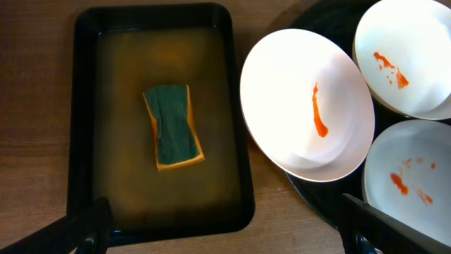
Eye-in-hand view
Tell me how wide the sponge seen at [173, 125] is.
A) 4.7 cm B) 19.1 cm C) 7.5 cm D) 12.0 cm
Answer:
A) 4.7 cm
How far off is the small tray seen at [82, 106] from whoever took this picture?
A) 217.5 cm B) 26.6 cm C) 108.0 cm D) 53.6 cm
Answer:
B) 26.6 cm
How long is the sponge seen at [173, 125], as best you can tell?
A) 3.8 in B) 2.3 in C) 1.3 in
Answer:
A) 3.8 in
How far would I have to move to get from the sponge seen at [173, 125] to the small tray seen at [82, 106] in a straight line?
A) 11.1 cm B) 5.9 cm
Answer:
A) 11.1 cm
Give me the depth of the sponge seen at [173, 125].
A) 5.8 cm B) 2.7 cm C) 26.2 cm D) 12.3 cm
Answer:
C) 26.2 cm
